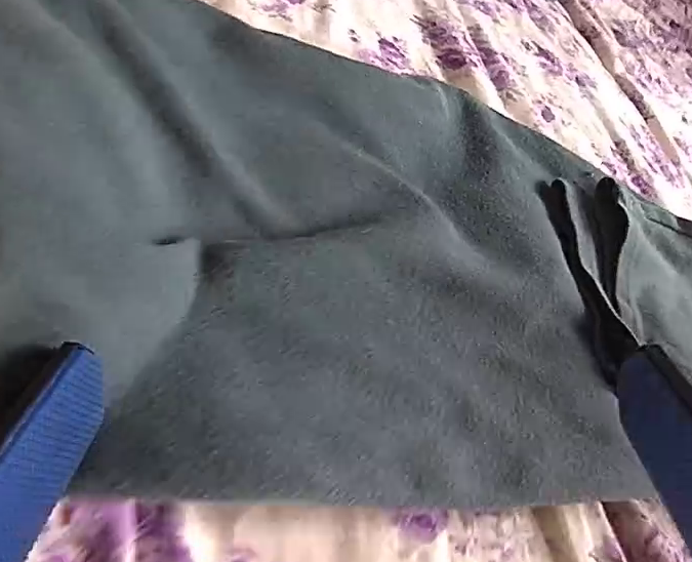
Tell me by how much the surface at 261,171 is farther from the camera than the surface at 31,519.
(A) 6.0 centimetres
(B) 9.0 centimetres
B
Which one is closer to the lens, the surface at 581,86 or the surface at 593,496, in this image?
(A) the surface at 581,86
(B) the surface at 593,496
B
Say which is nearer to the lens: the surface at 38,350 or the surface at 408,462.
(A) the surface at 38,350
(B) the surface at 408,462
A
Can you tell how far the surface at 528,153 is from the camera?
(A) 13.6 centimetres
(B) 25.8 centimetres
B
